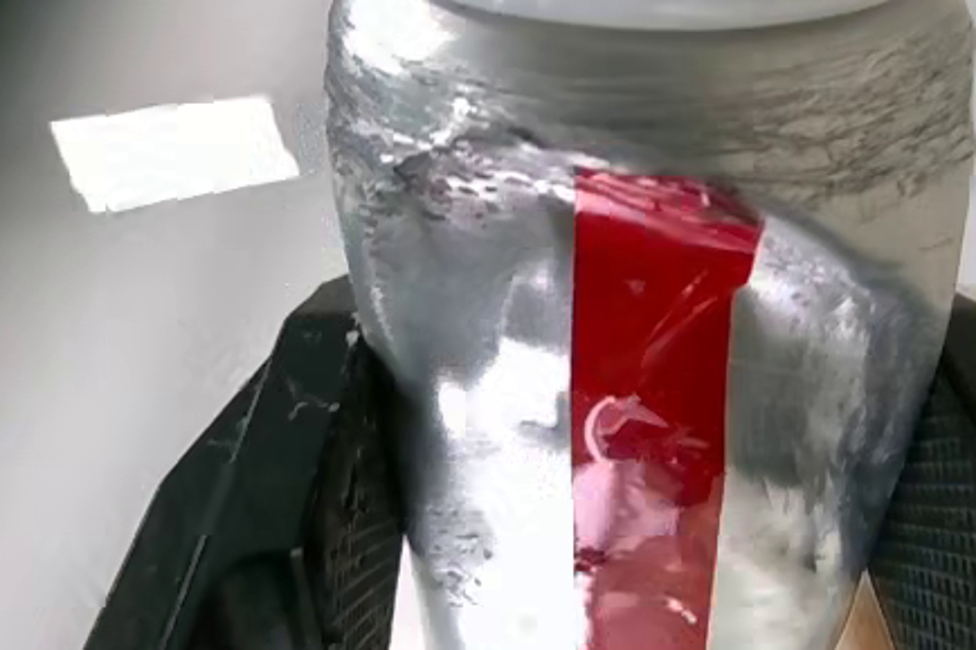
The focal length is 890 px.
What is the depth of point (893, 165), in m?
0.060
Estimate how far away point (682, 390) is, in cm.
6.2
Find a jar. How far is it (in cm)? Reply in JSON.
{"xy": [657, 280], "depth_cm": 5.9}
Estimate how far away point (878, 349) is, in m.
0.064
